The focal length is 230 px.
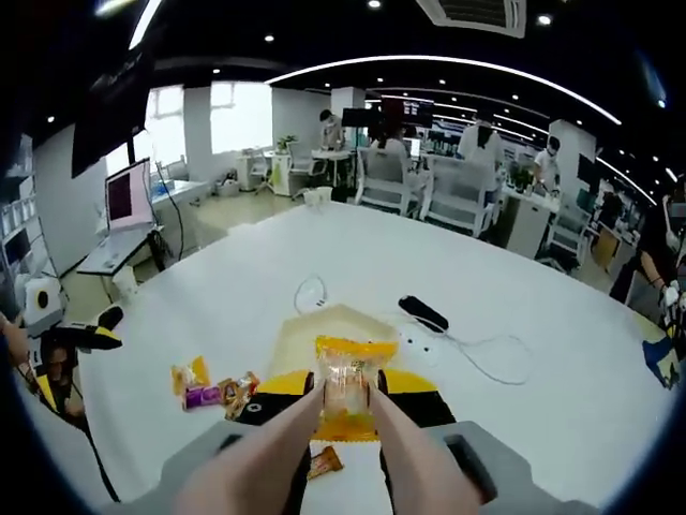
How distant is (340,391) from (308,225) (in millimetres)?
744

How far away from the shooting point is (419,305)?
0.44 meters

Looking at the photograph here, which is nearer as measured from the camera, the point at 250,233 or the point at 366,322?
the point at 366,322

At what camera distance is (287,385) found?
0.282 feet

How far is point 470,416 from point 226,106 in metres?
5.69

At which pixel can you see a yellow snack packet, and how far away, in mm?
[346, 394], 104 mm

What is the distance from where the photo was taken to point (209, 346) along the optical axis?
0.35m

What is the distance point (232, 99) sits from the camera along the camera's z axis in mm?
3523

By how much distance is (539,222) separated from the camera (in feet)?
5.70

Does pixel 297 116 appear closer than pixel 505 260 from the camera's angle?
No

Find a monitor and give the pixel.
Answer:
(125, 195)

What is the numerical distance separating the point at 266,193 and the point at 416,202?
3.21 metres

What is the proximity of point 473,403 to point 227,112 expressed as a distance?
18.530 ft

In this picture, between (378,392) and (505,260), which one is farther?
(505,260)

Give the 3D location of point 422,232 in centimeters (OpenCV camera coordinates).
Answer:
(27.8, -12.0, 78.9)

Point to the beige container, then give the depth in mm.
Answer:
[310,327], 390 mm

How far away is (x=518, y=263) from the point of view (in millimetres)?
627

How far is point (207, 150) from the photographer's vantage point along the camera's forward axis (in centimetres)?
366.4

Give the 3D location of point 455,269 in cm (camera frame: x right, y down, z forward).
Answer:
(30.3, 1.3, 58.3)

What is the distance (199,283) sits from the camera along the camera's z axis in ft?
1.64
